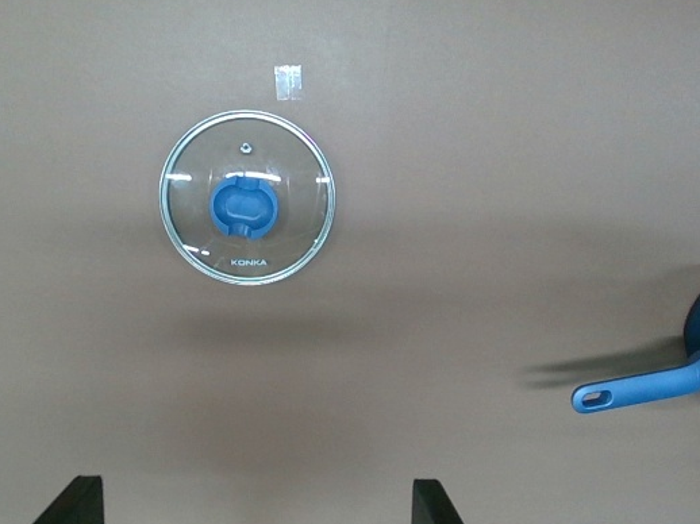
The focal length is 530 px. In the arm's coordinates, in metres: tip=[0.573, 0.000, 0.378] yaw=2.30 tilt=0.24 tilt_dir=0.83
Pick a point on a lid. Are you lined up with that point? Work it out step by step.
Lid: at (245, 180)
Spot straight below the gripper: (273, 230)
Error right in the image ≈ -0.026 m
Error up in the image ≈ 0.052 m
Image right, in the arm's axes = (cos(yaw), sin(yaw)) = (cos(2.30), sin(2.30)) = (-0.666, 0.746)
Image up, in the arm's axes = (-sin(yaw), cos(yaw)) = (-0.746, -0.666)
Move = error right * image right + error up * image up = -0.026 * (-0.666, 0.746) + 0.052 * (-0.746, -0.666) = (-0.021, -0.054) m
New position = tip + move = (0.573, 0.000) + (-0.021, -0.054) = (0.552, -0.054) m
Distance to move = sqrt((-0.021)^2 + (-0.054)^2) = 0.058 m
Lined up (within 0.02 m)? 0.058 >= 0.02, so no
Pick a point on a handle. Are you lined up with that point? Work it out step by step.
Handle: at (600, 396)
Spot straight below the gripper: (273, 230)
Error right in the image ≈ 0.301 m
Error up in the image ≈ -0.142 m
Image right, in the arm's axes = (cos(yaw), sin(yaw)) = (cos(2.30), sin(2.30)) = (-0.666, 0.746)
Image up, in the arm's axes = (-sin(yaw), cos(yaw)) = (-0.746, -0.666)
Move = error right * image right + error up * image up = 0.301 * (-0.666, 0.746) + (-0.142) * (-0.746, -0.666) = (-0.095, 0.319) m
New position = tip + move = (0.573, 0.000) + (-0.095, 0.319) = (0.478, 0.319) m
Distance to move = sqrt((-0.095)^2 + 0.319^2) = 0.333 m
Lined up (within 0.02 m)? 0.333 >= 0.02, so no
